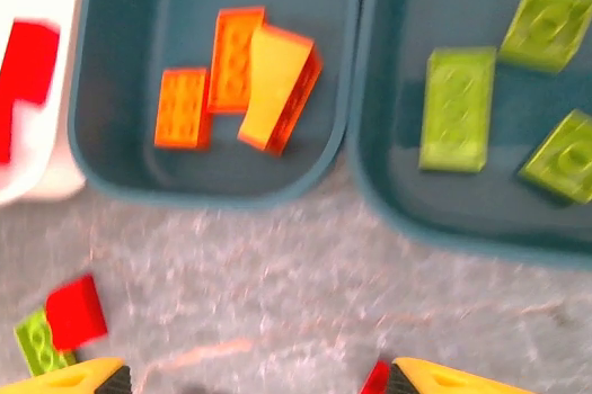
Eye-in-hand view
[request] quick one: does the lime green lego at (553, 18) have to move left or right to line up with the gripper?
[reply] Left.
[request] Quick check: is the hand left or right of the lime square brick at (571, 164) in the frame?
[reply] Left.
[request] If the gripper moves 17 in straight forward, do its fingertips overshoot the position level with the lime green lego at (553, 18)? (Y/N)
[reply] Y.
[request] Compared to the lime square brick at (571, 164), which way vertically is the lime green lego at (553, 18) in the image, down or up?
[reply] Up.
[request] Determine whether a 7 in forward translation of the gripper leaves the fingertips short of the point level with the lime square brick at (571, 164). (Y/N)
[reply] N.
